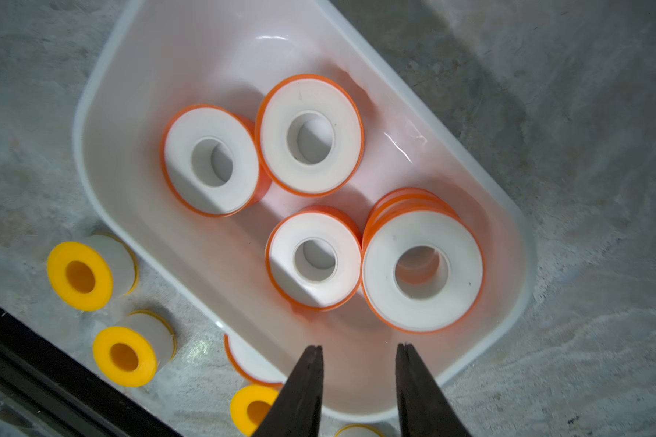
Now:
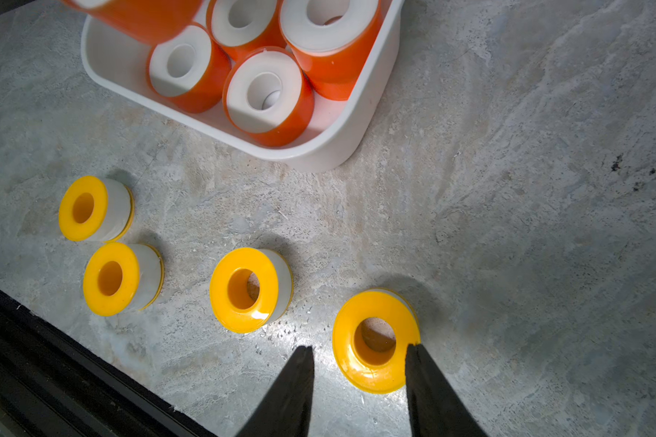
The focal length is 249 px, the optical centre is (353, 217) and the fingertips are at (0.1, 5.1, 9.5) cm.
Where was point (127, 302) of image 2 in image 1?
[147, 379]
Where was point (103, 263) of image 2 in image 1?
[112, 343]
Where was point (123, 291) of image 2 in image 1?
[142, 371]
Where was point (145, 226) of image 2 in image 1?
[154, 296]
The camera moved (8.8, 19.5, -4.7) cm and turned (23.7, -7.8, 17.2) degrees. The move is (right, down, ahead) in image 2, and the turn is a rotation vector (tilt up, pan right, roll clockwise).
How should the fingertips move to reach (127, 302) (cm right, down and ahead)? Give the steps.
Match in image 1: (147, 379)
Lens distortion: small
With the camera's turn undone = (147, 379) rotated by (-23.7, 7.8, -17.2) degrees = (201, 648)
Disparity in y = 648 - 302 = 346 px
Pixels from centre = 648 - 217 = 431 px
Depth = (focal length * move down - pixels from centre * move ahead) / disparity = (249 * 19.5 - 431 * (-4.7)) / 346 = (4855.5 - (-2025.7)) / 346 = 6881.2 / 346 = 19.9 cm
Right of the camera ≈ -18.2 cm
Down from the camera ≈ 6.4 cm
Offset = (right, down, depth) - fingertips = (-18.2, 6.4, 19.9) - (0.1, 5.1, 9.5) = (-18.3, 1.3, 10.4) cm
Would closing now pinch that exact spot? no
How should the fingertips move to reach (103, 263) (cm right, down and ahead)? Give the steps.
Match in image 1: (112, 343)
Lens distortion: small
With the camera's turn undone = (112, 343) rotated by (-23.7, 7.8, -17.2) degrees = (159, 582)
Disparity in y = 582 - 263 = 319 px
Pixels from centre = 582 - 217 = 365 px
Depth = (focal length * move down - pixels from centre * move ahead) / disparity = (249 * 19.5 - 365 * (-4.7)) / 319 = (4855.5 - (-1715.5)) / 319 = 6571 / 319 = 20.6 cm
Right of the camera ≈ -20.8 cm
Down from the camera ≈ 3.6 cm
Offset = (right, down, depth) - fingertips = (-20.8, 3.6, 20.6) - (0.1, 5.1, 9.5) = (-20.9, -1.5, 11.1) cm
Would closing now pinch that exact spot? no
